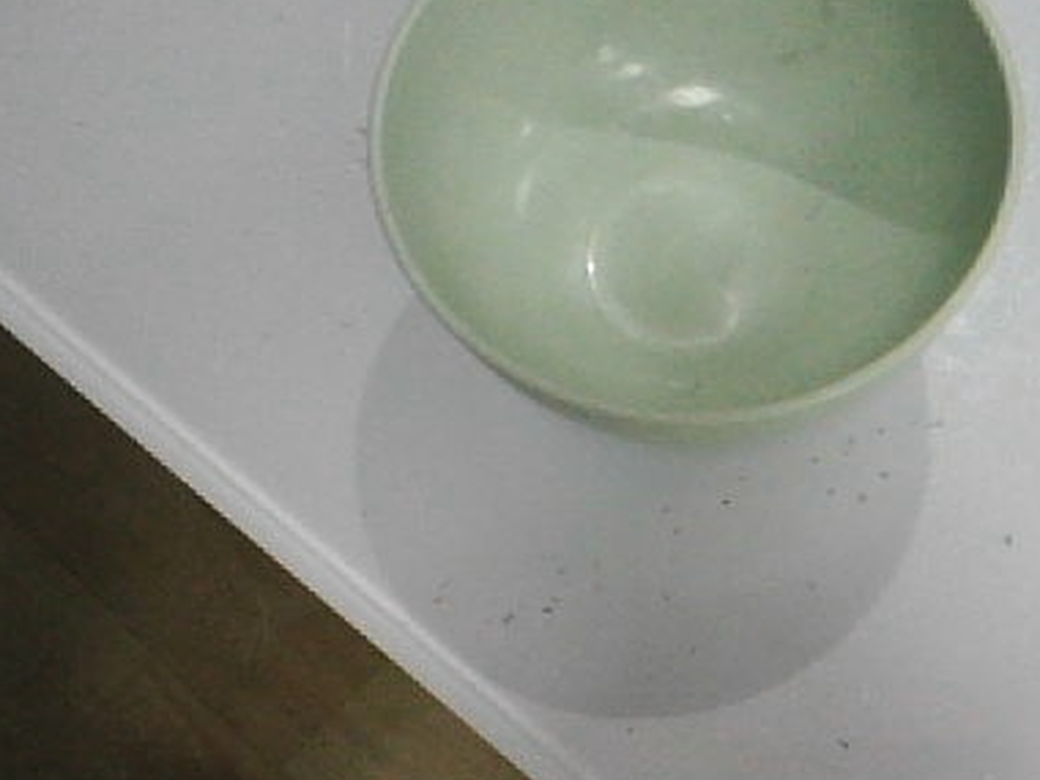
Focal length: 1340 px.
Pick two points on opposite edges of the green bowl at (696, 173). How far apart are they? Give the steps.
Real size: about 12.6 cm
Opposite edges: (376, 184), (1008, 184)
Apparent size = 1008 - 376 = 632 px
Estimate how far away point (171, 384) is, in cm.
33.1
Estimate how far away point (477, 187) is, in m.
0.30
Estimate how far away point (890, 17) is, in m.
0.30
